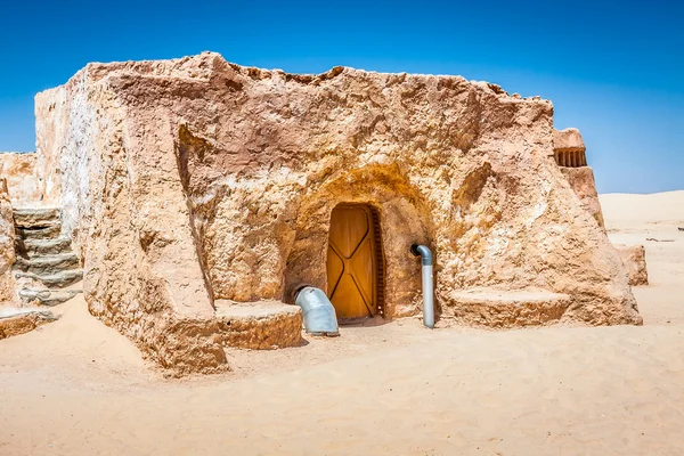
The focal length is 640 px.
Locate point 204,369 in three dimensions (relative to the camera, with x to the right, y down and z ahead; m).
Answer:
(-1.34, 1.39, 6.31)

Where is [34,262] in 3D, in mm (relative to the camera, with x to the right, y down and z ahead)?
(-3885, 440, 8148)

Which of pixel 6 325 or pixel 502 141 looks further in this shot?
pixel 502 141

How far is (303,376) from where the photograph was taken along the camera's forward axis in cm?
625

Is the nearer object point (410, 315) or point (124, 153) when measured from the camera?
point (124, 153)

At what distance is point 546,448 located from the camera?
4.71m

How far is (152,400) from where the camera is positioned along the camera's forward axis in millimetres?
5445

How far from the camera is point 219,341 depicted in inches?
254

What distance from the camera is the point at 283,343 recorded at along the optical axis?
7543 mm

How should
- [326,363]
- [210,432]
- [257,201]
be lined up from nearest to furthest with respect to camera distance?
[210,432] < [326,363] < [257,201]

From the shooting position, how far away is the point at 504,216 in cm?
983

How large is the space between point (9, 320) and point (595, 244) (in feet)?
24.9

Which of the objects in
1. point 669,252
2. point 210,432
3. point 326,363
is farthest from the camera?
point 669,252

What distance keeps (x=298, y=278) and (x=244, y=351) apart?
2.06 m

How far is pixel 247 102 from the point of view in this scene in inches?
332

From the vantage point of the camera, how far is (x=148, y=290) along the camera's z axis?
21.8 ft

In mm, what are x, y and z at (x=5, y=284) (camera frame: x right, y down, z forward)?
(-4129, 692, 7898)

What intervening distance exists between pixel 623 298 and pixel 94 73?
24.7ft

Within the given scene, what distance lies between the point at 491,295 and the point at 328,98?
362 centimetres

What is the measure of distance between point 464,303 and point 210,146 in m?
4.14

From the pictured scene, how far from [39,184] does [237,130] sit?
4.56m

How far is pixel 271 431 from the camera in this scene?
488cm
